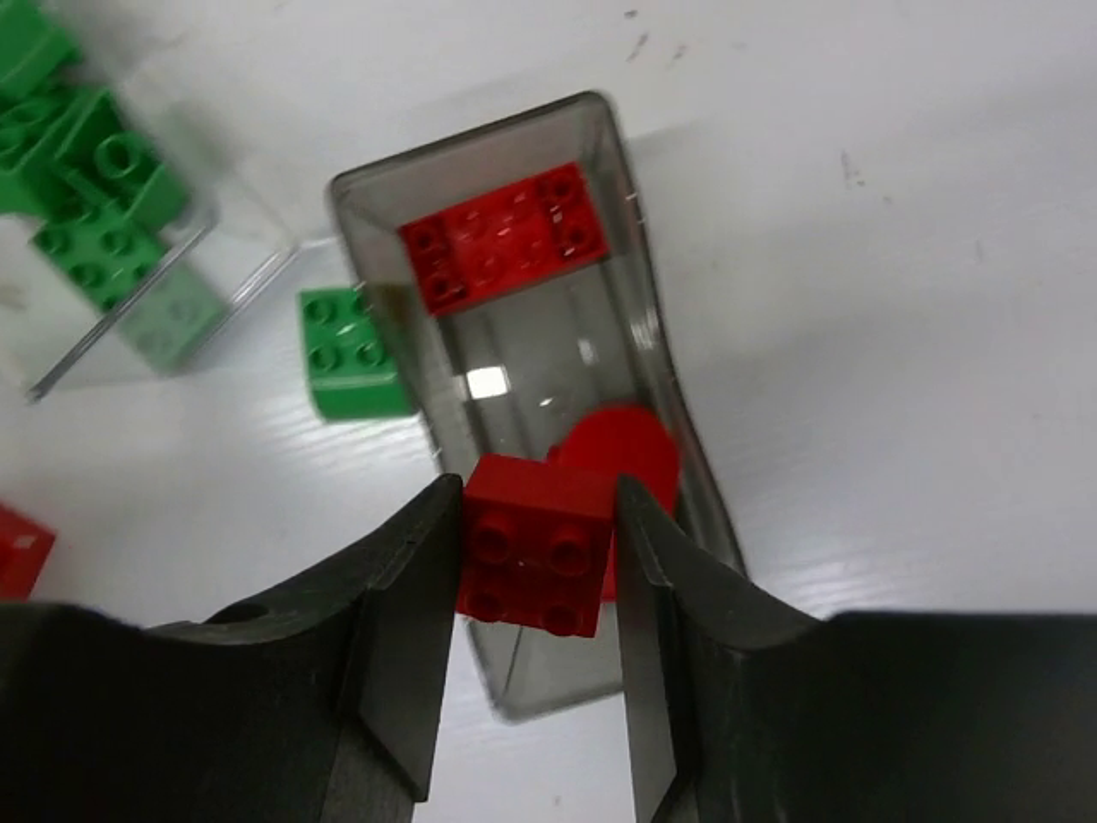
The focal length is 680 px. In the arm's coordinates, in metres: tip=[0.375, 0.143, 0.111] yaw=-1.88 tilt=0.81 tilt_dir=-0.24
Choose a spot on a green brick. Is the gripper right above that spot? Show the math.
Green brick: at (348, 364)
Spot straight below the gripper: (537, 493)
Error right in the image: about -0.074 m
Error up in the image: about 0.028 m
Image right, in the arm's axes = (cos(yaw), sin(yaw)) = (cos(-1.88), sin(-1.88)) = (-0.304, -0.953)
Image up, in the arm's axes = (-sin(yaw), cos(yaw)) = (0.953, -0.304)
Move = error right * image right + error up * image up = -0.074 * (-0.304, -0.953) + 0.028 * (0.953, -0.304) = (0.049, 0.062) m
Goal = tip + move = (0.375, 0.143) + (0.049, 0.062) = (0.424, 0.205) m
Length of the move = sqrt(0.049^2 + 0.062^2) = 0.079 m
Lined up (within 0.02 m)? 0.079 >= 0.02, so no
